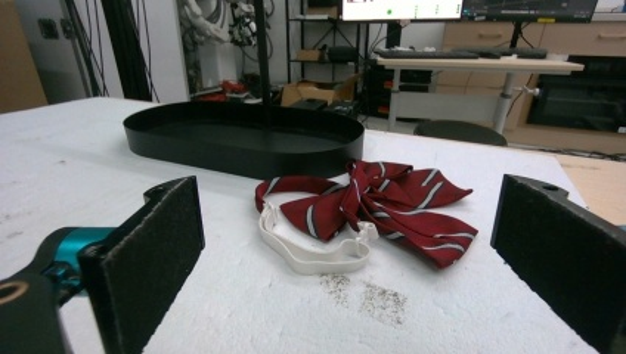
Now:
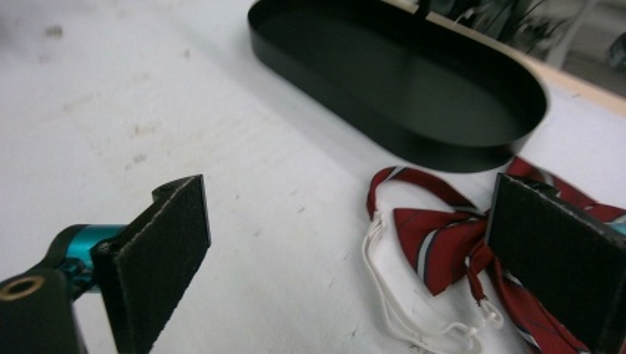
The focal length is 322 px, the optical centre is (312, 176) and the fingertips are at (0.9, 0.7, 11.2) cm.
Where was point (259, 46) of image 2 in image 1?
[138, 140]
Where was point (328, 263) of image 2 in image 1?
[234, 249]
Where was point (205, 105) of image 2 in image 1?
[89, 187]
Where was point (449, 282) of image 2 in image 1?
[335, 229]
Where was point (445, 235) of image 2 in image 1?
[320, 204]
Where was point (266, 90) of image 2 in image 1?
[150, 169]
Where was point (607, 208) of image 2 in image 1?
[422, 171]
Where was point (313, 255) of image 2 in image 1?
[220, 249]
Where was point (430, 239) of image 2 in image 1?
[311, 210]
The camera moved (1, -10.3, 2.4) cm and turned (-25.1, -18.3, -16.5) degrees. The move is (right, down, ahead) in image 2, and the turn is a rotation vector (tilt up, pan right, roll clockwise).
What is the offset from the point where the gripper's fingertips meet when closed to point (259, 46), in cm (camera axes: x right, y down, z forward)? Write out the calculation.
Match in image 1: (138, 140)
Lens distortion: small
Without the rotation = (138, 140) rotated by (25.1, 18.3, 16.5) degrees = (275, -46)
Parallax in y = -46 - 46 = -92 px
Pixels from centre = -46 - 176 = -222 px
Depth = (focal length · move down - pixels from centre · move ahead) / parallax = (322 · (-10.3) - (-222) · 2.4) / (-92) = (-3316.6 - (-532.8)) / (-92) = -2783.8 / (-92) = 30.3 cm
Right of the camera = (x - centre x) · depth / focal length = (259 - 312) · 30.3 / 322 = -5.0 cm
Down from the camera = (y - centre y) · depth / focal length = (46 - 176) · 30.3 / 322 = -12.2 cm
From the fingertips = (right, down, depth) - fingertips = (-5.0, -12.2, 30.3) - (0.9, 0.7, 11.2) = (-5.9, -12.9, 19.1) cm
Between the fingers? no
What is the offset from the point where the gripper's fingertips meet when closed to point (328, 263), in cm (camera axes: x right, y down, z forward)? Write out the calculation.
Match in image 1: (234, 249)
Lens distortion: small
Without the rotation = (234, 249) rotated by (25.1, 18.3, 16.5) degrees = (342, 96)
Parallax in y = 96 - 263 = -167 px
Pixels from centre = 96 - 176 = -80 px
Depth = (focal length · move down - pixels from centre · move ahead) / parallax = (322 · (-10.3) - (-80) · 2.4) / (-167) = (-3316.6 - (-192)) / (-167) = -3124.6 / (-167) = 18.7 cm
Right of the camera = (x - centre x) · depth / focal length = (328 - 312) · 18.7 / 322 = 0.9 cm
Down from the camera = (y - centre y) · depth / focal length = (263 - 176) · 18.7 / 322 = 5.1 cm
From the fingertips = (right, down, depth) - fingertips = (0.9, 5.1, 18.7) - (0.9, 0.7, 11.2) = (0.0, 4.4, 7.5) cm
Between the fingers? no
